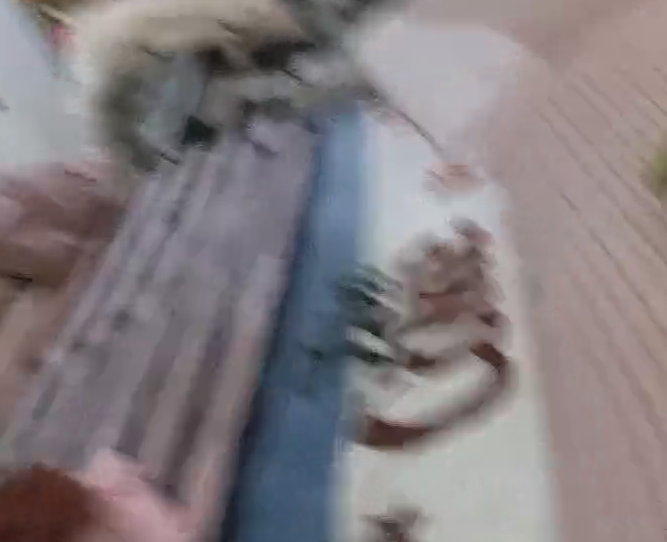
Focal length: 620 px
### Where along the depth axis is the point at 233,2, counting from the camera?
1634 millimetres

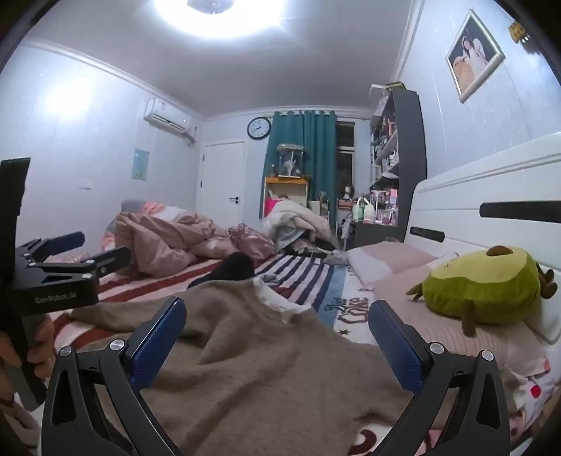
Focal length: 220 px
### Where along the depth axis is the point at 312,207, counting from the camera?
3017 millimetres

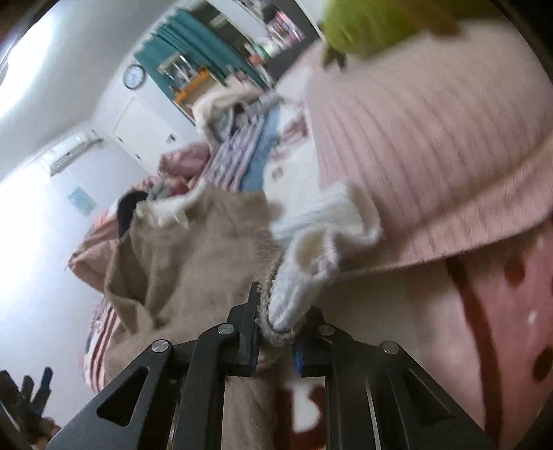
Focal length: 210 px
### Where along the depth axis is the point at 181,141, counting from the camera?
2874 millimetres

